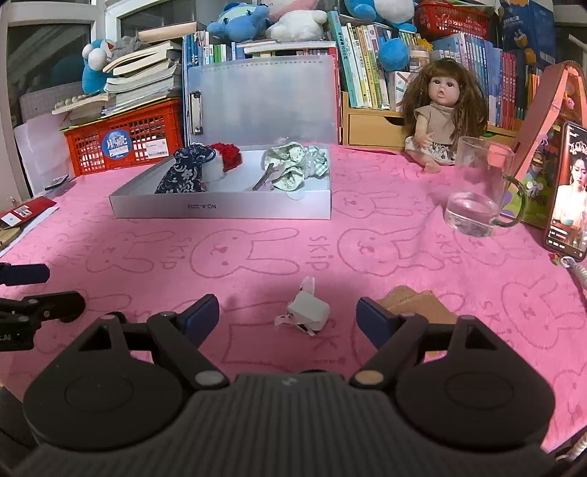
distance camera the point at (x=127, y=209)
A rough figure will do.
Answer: I'd estimate 323 mm.
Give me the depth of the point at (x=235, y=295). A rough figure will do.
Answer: Around 207 mm.
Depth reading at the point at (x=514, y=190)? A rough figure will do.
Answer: 269 mm or so.
